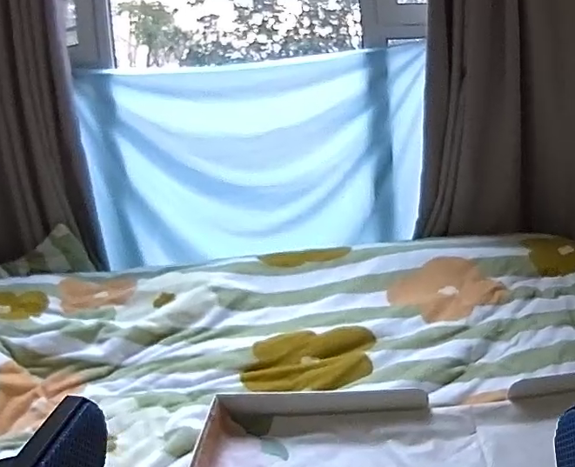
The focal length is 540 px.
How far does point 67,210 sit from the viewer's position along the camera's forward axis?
5.821ft

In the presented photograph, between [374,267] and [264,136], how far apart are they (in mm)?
619

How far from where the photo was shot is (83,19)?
1.649 meters

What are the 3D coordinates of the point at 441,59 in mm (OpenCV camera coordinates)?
(451, -524, 1496)

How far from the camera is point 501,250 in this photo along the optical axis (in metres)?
1.424

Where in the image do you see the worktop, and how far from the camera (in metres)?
(404, 441), 0.597 metres

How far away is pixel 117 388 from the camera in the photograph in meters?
1.076

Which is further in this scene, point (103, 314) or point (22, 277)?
point (22, 277)

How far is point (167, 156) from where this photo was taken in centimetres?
178.9

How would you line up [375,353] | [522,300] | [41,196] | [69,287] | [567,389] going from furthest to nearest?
[41,196]
[69,287]
[522,300]
[375,353]
[567,389]

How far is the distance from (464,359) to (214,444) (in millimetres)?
616

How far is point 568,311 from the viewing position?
1.130m

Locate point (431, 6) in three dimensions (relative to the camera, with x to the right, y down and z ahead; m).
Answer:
(0.417, -0.684, 1.463)

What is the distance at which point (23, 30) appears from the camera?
148.5cm

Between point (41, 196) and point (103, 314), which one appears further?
point (41, 196)

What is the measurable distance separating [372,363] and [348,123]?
0.932 m

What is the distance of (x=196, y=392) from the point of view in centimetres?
103.2

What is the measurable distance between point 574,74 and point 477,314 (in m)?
0.851
